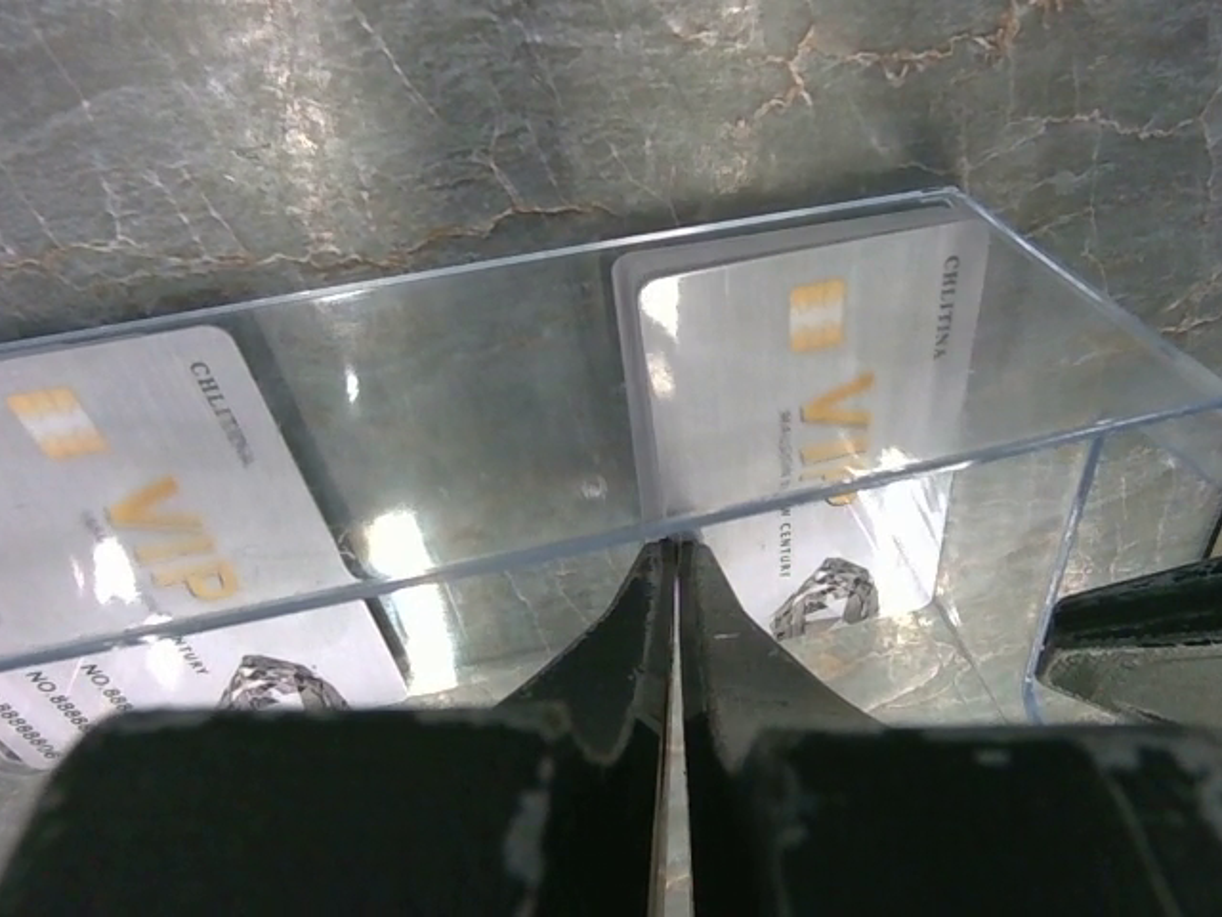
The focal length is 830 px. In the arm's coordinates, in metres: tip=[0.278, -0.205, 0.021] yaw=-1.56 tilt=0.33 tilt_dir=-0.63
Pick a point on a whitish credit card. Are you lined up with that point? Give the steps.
Whitish credit card: pixel (94, 507)
Going straight down, the gripper lands at: (668, 532)
Error right in the picture ≈ -0.091 m
Error up in the picture ≈ 0.022 m
Picture right, in the arm's axes = (cos(yaw), sin(yaw)) = (cos(-1.56), sin(-1.56)) = (0.011, -1.000)
Picture up, in the arm's axes = (-sin(yaw), cos(yaw)) = (1.000, 0.011)
Move = error right · picture right + error up · picture up = -0.091 · (0.011, -1.000) + 0.022 · (1.000, 0.011) = (0.021, 0.091) m
New position = tip + move = (0.278, -0.205) + (0.021, 0.091) = (0.299, -0.114) m
Distance to move = √(0.021² + 0.091²) = 0.093 m
Lined up (within 0.02 m)? 0.093 ≥ 0.02, so no
